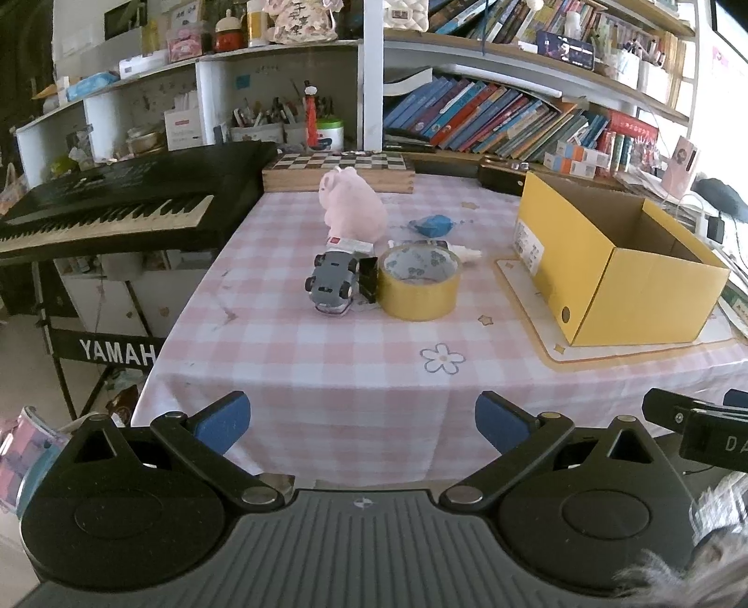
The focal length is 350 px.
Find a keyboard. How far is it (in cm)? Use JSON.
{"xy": [183, 199], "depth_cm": 57.9}
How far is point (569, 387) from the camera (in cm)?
28.2
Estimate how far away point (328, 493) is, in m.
0.06
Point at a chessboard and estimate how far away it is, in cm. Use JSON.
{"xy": [385, 171], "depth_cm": 60.6}
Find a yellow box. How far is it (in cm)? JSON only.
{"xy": [619, 273], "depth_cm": 25.4}
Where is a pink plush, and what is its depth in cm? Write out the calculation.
Pixel: (356, 214)
Endpoints: (325, 212), (380, 199)
Size in pixels = sqrt((380 - 325)**2 + (212 - 199)**2) = 57 px
True size ~ 7.2 cm
Distance = focal length * true size / size in pixels = 350 * 7.2 / 57 = 44.2 cm
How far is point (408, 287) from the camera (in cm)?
32.5
